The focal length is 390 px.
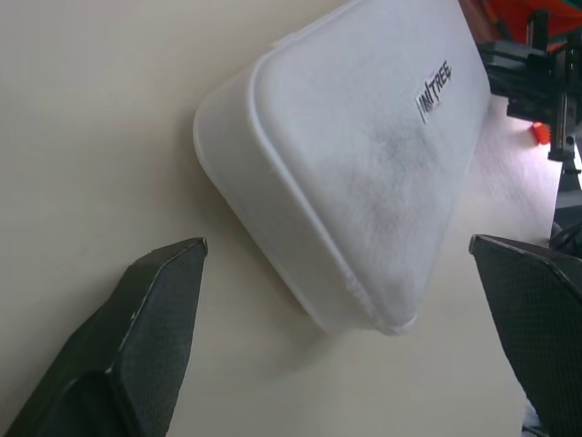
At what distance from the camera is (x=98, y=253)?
0.090m

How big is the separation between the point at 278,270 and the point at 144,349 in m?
0.052

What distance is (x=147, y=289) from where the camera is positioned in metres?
0.068

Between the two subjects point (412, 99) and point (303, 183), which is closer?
point (303, 183)

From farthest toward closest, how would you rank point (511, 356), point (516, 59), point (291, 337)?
point (516, 59), point (291, 337), point (511, 356)

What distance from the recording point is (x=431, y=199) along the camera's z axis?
129 mm

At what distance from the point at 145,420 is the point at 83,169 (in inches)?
2.24

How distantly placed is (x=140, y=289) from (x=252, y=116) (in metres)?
0.042

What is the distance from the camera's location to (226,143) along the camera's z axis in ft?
0.301

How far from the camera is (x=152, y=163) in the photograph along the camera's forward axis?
0.100m

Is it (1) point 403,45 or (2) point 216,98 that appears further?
(1) point 403,45

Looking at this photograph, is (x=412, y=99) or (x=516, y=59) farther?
(x=516, y=59)

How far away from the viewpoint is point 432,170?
134 mm

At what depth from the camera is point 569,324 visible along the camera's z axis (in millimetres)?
65

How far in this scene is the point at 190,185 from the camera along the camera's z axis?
10.6cm

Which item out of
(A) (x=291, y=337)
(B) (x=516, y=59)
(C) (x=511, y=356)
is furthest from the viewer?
(B) (x=516, y=59)

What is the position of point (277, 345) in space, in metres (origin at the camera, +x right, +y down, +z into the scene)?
(-0.004, 0.039, 0.118)

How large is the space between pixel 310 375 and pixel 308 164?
73 millimetres

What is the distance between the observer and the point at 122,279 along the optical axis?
0.072 m

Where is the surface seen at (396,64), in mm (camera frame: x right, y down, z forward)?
(35, -52, 130)

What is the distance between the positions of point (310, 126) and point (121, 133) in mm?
46

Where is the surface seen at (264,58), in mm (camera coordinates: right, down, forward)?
(-6, -37, 91)
